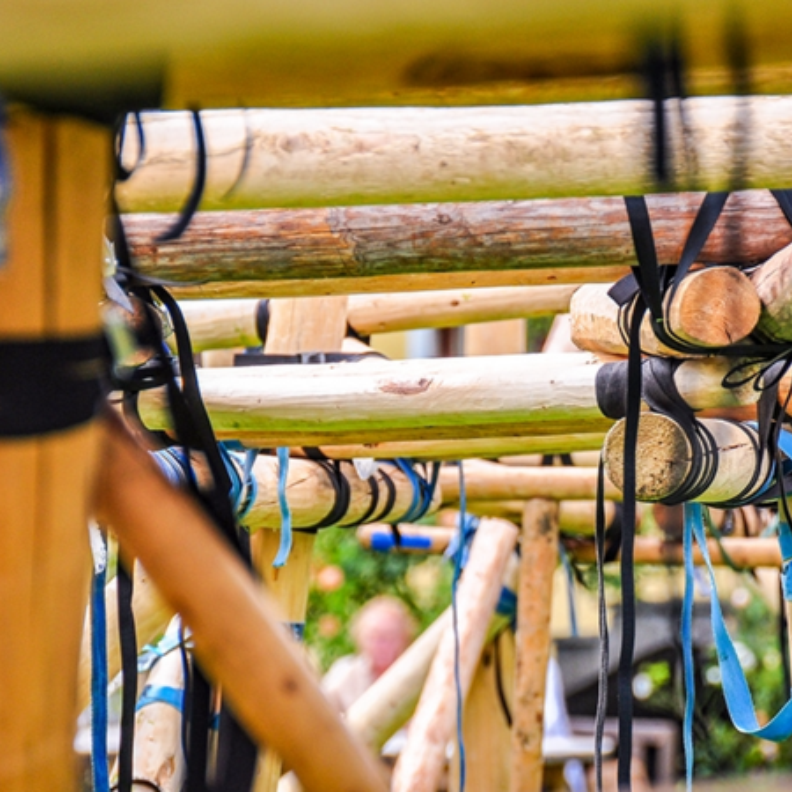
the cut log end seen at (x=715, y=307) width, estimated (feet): 0.4
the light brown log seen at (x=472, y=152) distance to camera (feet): 5.7
